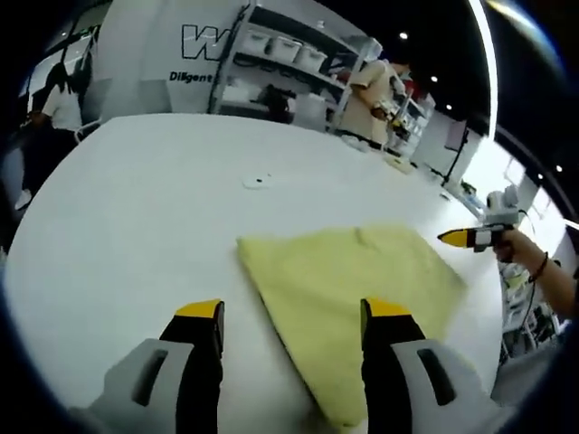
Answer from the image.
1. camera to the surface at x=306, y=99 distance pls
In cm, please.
That's 174 centimetres.
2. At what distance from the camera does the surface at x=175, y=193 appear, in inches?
I'd say 9 inches.
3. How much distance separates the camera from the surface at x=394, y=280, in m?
Somewhere near 0.22 metres.
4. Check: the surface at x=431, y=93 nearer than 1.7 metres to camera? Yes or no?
no
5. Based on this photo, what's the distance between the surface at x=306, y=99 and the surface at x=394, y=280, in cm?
Just about 200 centimetres.
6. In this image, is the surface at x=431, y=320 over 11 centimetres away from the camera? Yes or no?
yes
